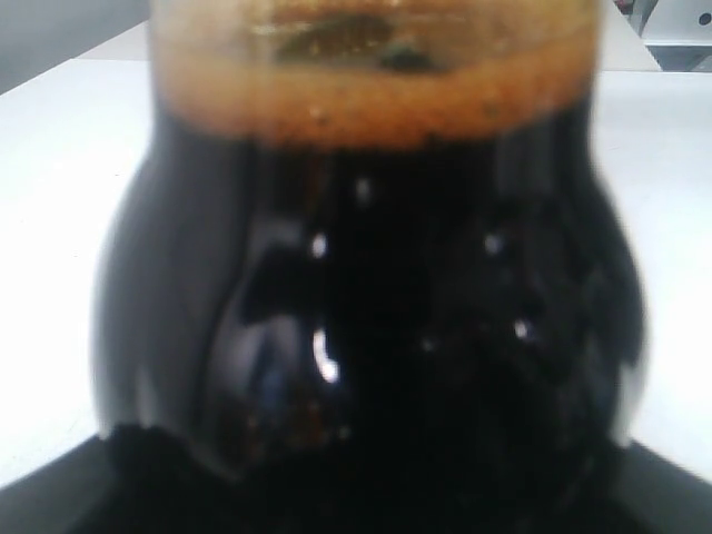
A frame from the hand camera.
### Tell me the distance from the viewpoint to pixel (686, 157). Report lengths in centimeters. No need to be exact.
approx. 40 centimeters

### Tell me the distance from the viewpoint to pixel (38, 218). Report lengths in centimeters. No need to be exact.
approx. 37 centimeters

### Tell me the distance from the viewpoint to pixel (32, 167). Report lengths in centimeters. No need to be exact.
approx. 43 centimeters

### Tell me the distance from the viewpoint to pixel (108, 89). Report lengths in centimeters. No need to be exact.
approx. 57 centimeters

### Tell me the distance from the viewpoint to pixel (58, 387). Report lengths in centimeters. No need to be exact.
approx. 25 centimeters

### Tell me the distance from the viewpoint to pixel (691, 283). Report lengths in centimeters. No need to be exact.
approx. 29 centimeters

